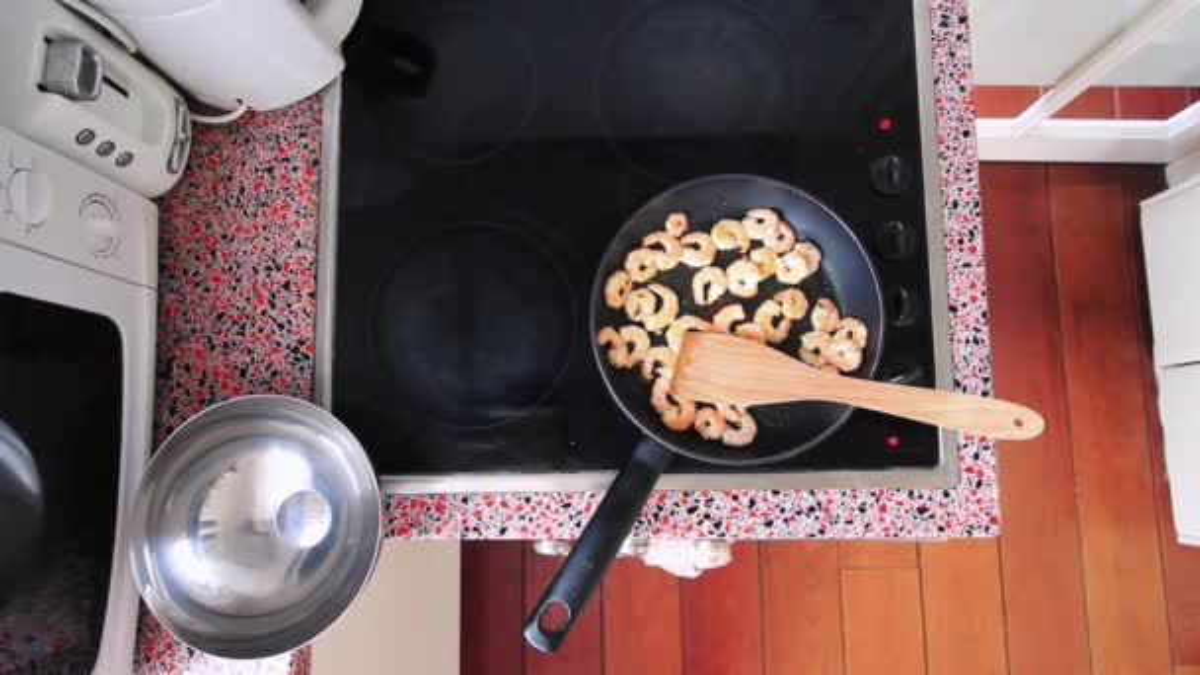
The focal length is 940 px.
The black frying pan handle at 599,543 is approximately 3 centimeters in width.
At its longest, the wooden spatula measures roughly 31 centimeters.
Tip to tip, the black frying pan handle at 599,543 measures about 18 centimeters.
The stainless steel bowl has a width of 21 centimeters.
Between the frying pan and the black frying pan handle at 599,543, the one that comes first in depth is the black frying pan handle.
